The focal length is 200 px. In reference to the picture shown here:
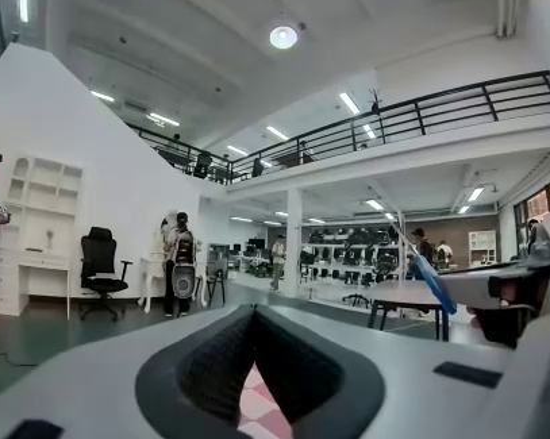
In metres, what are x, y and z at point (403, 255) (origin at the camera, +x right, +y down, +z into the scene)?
(2.013, 0.585, 2.985)

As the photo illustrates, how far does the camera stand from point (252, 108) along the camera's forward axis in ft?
16.300

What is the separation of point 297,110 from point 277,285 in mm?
4411

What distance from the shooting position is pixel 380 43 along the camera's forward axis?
3106mm

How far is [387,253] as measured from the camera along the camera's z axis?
10.573ft

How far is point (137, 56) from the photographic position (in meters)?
3.383

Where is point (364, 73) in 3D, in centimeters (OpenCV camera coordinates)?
(194.3, -300.8, 357.7)

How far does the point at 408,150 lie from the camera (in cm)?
279.7

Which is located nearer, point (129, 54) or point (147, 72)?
point (129, 54)

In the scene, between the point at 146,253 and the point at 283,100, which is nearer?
the point at 146,253

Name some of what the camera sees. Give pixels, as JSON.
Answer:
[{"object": "scissors", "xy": [430, 281]}]

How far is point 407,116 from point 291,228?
298.7cm

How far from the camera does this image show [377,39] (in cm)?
308.9

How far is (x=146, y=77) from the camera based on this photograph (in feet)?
13.284

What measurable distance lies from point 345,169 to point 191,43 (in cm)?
434.7

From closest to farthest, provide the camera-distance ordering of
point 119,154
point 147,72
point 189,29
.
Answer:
1. point 119,154
2. point 189,29
3. point 147,72

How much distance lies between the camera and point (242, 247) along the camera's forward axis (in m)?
5.678

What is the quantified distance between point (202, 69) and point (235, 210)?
3877 mm
